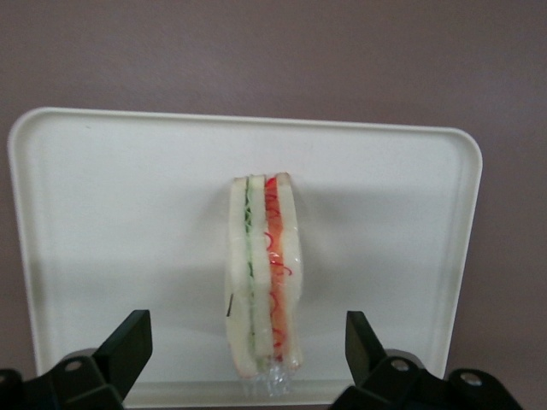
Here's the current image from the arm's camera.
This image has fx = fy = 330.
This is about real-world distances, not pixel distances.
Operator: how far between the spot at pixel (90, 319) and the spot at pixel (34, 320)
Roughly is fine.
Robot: 43 mm
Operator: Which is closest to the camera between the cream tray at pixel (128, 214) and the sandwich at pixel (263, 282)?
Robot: the sandwich
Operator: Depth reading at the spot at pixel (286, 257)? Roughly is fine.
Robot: 234 mm
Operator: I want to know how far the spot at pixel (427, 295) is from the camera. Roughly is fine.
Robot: 318 mm
